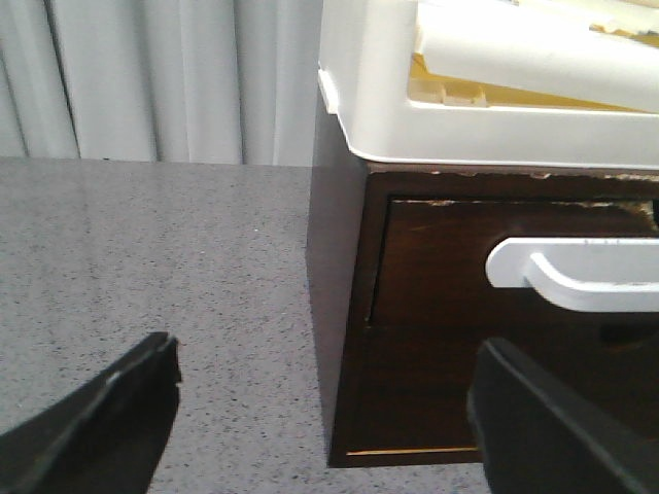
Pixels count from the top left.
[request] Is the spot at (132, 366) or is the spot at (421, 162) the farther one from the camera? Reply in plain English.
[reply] Comparing the spot at (421, 162) and the spot at (132, 366), the more distant object is the spot at (421, 162).
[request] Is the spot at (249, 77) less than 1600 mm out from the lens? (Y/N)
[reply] Y.
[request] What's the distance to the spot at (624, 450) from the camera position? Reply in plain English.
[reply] In this image, the depth of the spot at (624, 450) is roughly 72 mm.
